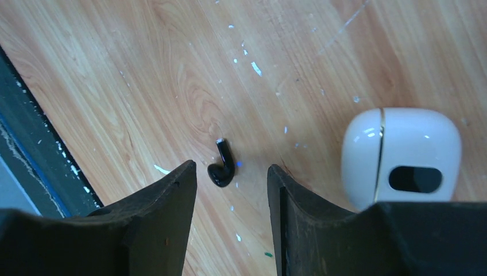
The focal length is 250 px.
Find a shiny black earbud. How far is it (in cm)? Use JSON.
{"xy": [220, 172], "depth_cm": 16.2}
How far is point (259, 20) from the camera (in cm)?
12.7
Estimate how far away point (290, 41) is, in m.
0.12
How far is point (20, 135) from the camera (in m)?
0.27
